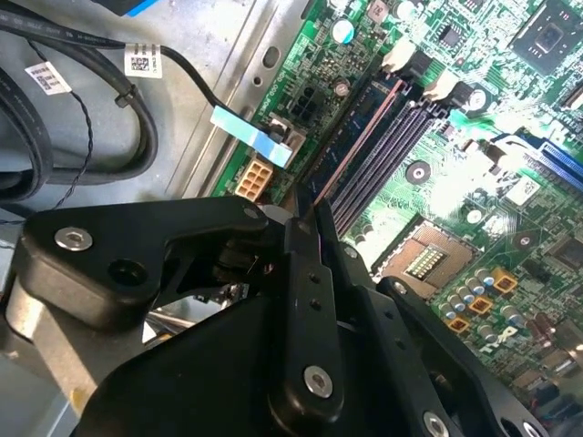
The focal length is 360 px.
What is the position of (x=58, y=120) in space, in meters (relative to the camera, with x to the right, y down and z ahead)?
(-0.112, -0.047, 0.173)

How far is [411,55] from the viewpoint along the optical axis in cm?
13.1

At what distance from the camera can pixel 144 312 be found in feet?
0.228

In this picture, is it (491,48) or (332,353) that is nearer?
(332,353)

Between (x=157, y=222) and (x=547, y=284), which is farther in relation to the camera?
(x=547, y=284)

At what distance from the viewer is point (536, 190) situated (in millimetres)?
177

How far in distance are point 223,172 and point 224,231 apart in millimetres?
79

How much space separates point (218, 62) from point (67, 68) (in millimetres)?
66

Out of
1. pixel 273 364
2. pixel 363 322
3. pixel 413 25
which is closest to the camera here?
pixel 273 364

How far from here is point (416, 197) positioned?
17.9cm

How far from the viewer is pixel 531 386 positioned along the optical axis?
0.239m

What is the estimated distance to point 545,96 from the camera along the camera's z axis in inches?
6.11

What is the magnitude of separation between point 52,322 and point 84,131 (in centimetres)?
14.0

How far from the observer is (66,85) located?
5.94 inches

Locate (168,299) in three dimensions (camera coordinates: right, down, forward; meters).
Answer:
(-0.032, 0.021, 0.094)

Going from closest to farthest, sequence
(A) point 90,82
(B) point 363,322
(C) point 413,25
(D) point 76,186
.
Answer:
(B) point 363,322 → (C) point 413,25 → (A) point 90,82 → (D) point 76,186

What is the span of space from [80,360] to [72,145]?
0.152 metres

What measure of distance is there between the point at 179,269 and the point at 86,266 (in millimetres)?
30

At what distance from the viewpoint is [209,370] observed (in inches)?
2.53

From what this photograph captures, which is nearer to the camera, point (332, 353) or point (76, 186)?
point (332, 353)

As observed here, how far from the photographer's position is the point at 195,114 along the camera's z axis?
17.3cm

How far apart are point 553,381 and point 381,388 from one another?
0.767 feet

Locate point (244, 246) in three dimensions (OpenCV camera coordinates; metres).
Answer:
(-0.014, 0.008, 0.107)
